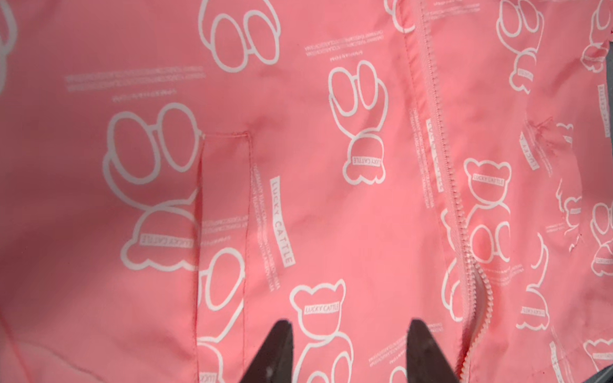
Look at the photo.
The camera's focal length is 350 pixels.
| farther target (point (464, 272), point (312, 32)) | Point (464, 272). |
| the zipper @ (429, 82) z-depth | 19.0 cm. |
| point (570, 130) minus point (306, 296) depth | 7.2 cm. |
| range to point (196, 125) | 15.1 cm. |
